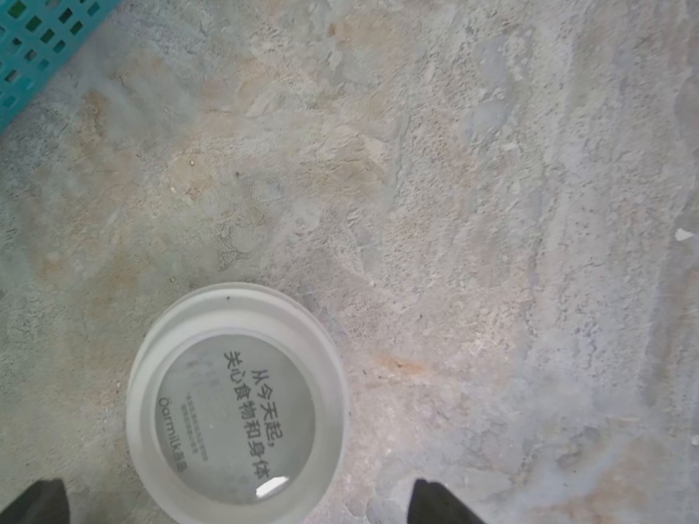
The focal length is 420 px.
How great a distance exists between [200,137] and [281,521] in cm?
14.5

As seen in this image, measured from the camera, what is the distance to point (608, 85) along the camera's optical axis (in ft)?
0.691

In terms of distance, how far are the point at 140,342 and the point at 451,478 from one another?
152mm

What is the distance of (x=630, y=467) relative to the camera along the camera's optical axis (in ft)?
0.718

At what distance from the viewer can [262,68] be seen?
0.184m

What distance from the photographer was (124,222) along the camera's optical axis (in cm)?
17.6

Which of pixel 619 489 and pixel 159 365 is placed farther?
pixel 619 489

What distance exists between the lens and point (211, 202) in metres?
0.183

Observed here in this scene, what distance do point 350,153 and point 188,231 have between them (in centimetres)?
8.0

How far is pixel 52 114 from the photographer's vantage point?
0.169m

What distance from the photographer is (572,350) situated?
0.213 meters

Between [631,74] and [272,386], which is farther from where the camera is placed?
[631,74]

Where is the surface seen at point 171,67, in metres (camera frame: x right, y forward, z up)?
(-0.081, 0.177, 0.083)

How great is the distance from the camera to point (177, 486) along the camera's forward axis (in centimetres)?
11.7

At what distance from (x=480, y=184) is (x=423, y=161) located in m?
0.026

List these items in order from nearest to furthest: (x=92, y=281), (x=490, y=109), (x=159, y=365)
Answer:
(x=159, y=365) < (x=92, y=281) < (x=490, y=109)

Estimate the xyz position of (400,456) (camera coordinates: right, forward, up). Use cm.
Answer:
(2.0, 20.1, -8.2)

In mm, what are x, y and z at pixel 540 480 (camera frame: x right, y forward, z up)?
(79, 212, -89)

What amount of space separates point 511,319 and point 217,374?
0.138 metres

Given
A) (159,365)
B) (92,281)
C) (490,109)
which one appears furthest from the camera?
(490,109)

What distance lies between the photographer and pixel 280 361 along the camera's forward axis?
121 mm

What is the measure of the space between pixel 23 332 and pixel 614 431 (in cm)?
27.1
